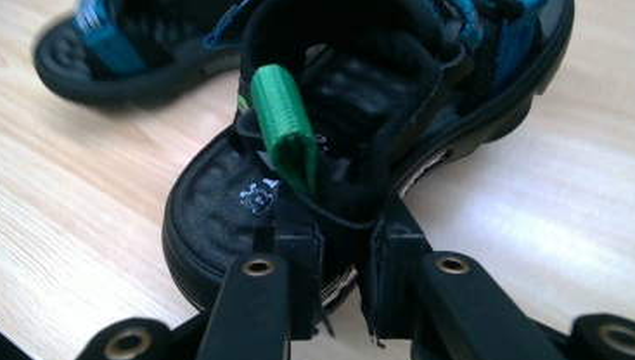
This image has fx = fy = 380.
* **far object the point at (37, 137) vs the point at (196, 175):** point at (37, 137)
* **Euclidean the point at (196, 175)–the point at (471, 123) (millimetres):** 86
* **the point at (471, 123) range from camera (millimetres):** 112
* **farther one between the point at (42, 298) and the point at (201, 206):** point at (42, 298)
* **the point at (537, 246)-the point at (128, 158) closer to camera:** point at (537, 246)
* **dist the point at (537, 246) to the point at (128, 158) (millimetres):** 222
